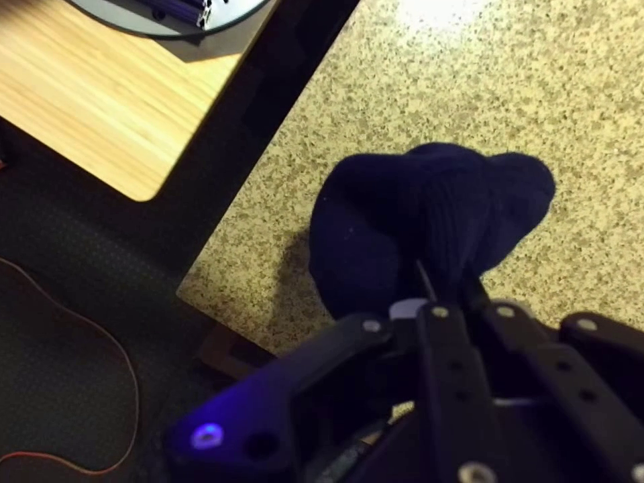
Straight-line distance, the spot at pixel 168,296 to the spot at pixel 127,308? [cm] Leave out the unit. 11.7
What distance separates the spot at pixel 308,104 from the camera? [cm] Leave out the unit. 42.9
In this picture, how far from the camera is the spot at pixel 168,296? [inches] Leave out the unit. 54.2
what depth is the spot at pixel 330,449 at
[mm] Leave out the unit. 110
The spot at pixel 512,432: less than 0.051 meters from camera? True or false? false
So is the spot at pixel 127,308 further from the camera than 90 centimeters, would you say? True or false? true
